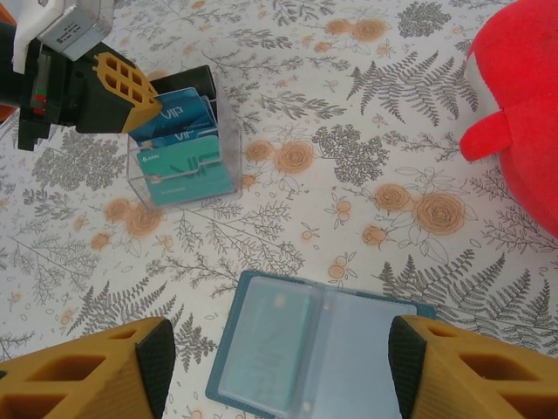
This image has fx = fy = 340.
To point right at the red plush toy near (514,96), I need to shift 169 mm to the right and 36 mm up.
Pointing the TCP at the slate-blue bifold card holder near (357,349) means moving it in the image down.
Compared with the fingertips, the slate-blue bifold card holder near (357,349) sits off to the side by 56 mm to the right.
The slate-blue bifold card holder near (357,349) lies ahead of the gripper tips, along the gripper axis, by 109 mm.
